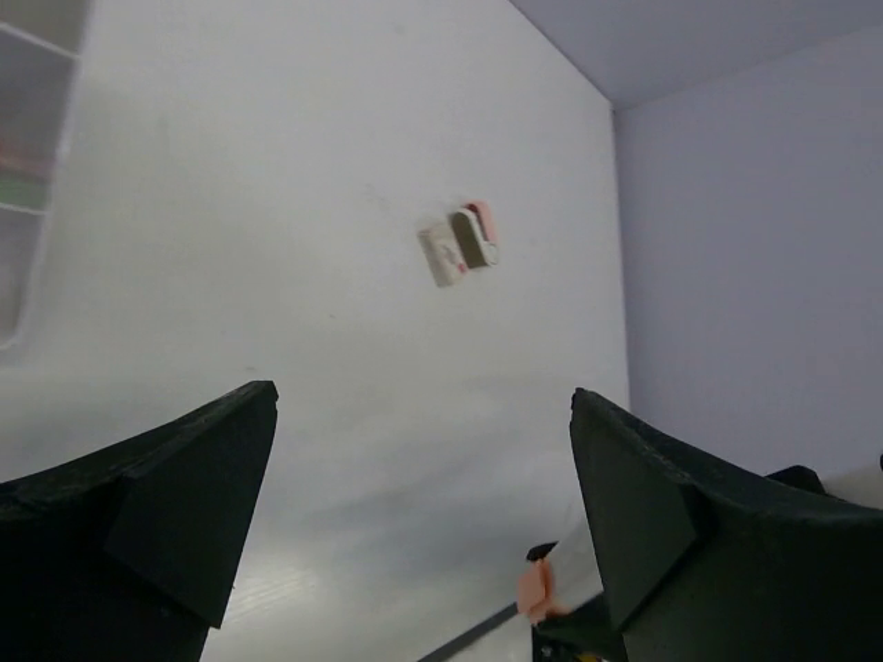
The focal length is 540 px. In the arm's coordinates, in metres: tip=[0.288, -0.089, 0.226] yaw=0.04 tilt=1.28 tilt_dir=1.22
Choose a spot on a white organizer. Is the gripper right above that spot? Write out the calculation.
White organizer: pixel (37, 51)
Spot straight below the gripper: (110, 417)
Error right in the picture ≈ -0.078 m
Error up in the picture ≈ 0.111 m
Picture right, in the arm's axes = (cos(yaw), sin(yaw)) = (cos(0.04), sin(0.04)) = (0.999, 0.040)
Picture up, in the arm's axes = (-sin(yaw), cos(yaw)) = (-0.040, 0.999)
Move = error right * picture right + error up * picture up = -0.078 * (0.999, 0.040) + 0.111 * (-0.040, 0.999) = (-0.082, 0.108) m
Goal = tip + move = (0.288, -0.089) + (-0.082, 0.108) = (0.206, 0.019) m
Length of the move = sqrt((-0.082)^2 + 0.108^2) = 0.136 m
Lined up (within 0.02 m)? 0.136 >= 0.02, so no
